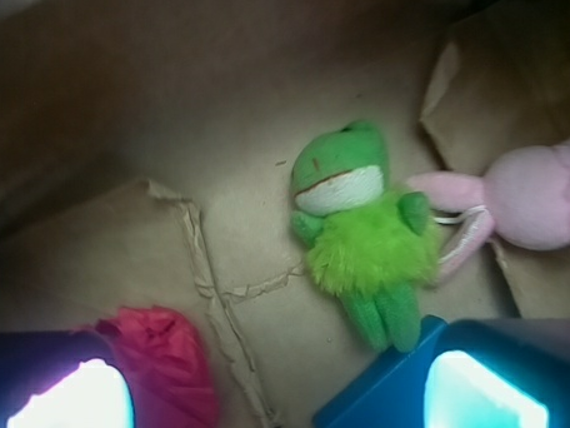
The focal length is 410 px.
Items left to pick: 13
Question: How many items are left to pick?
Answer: 13 items

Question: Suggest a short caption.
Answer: Soft toys in a cardboard box

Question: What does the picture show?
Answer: A green frog-like plush toy lies on brown cardboard near a pink soft toy, a blue object and some crumpled pinkish-red material, with the gripper at the bottom edge.

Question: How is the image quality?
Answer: The image is somewhat soft and dim, with bright glare at the two bottom corners.

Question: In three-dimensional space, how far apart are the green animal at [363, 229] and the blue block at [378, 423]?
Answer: About 66 mm.

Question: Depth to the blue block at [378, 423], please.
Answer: About 136 mm.

